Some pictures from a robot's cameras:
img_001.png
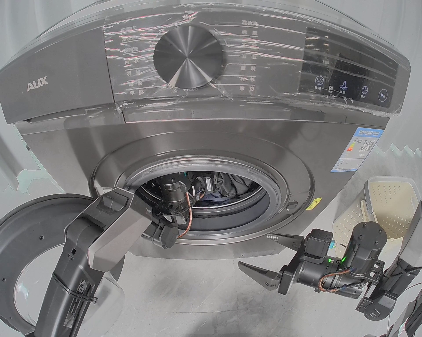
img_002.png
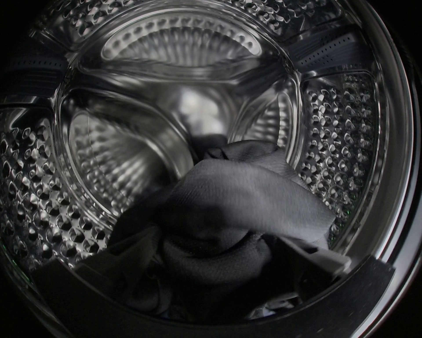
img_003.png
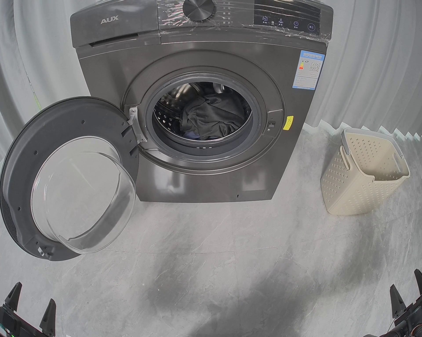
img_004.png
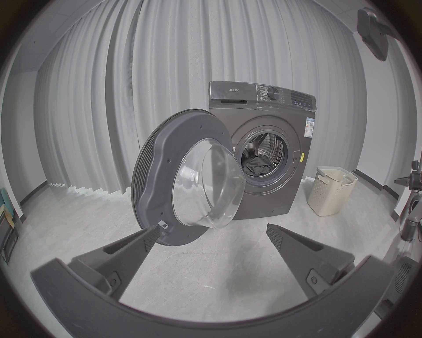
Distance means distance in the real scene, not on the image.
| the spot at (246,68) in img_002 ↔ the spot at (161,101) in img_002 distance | 15.2 cm |
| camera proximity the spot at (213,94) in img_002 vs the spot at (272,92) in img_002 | the spot at (213,94) in img_002 |
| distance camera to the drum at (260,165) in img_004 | 70.4 cm |
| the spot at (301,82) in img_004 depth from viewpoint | 75.3 cm |
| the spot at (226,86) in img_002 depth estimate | 14.3 cm |
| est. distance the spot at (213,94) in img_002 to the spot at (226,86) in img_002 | 2.7 cm |
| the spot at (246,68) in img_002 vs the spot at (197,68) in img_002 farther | the spot at (246,68) in img_002 |
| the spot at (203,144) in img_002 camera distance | 15.2 cm |
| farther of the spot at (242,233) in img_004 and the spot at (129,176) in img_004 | the spot at (129,176) in img_004 |
